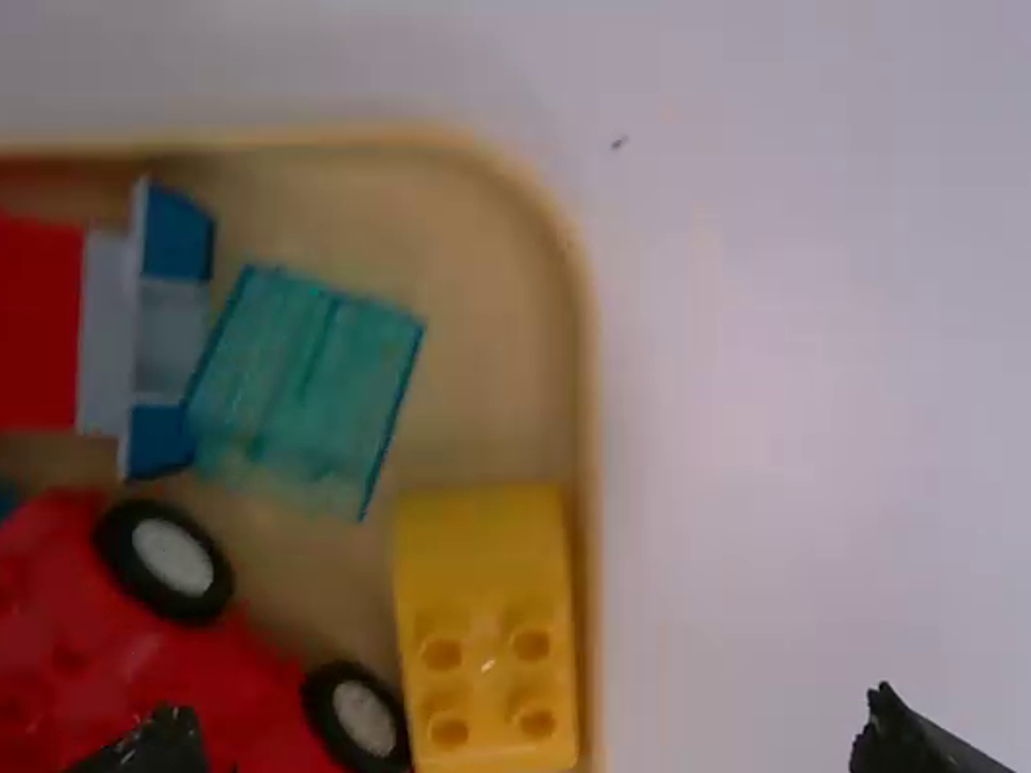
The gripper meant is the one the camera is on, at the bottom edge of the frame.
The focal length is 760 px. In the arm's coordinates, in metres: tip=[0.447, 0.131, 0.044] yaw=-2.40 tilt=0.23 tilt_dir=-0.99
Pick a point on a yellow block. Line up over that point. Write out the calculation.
Yellow block: at (488, 630)
Where the gripper would land: (515, 604)
Gap right in the picture ≈ -0.005 m
Gap up in the picture ≈ -0.005 m
Picture right, in the arm's axes = (cos(yaw), sin(yaw)) = (cos(-2.40), sin(-2.40)) = (-0.737, -0.675)
Picture up, in the arm's axes = (-sin(yaw), cos(yaw)) = (0.675, -0.737)
Move = gap right · picture right + gap up · picture up = -0.005 · (-0.737, -0.675) + (-0.005) · (0.675, -0.737) = (0.000, 0.007) m
New position = tip + move = (0.447, 0.131) + (0.000, 0.007) = (0.447, 0.138) m
Length of the move = √(0.000² + 0.007²) = 0.007 m
Lined up to begin with (within 0.02 m)? 0.007 < 0.02, so yes
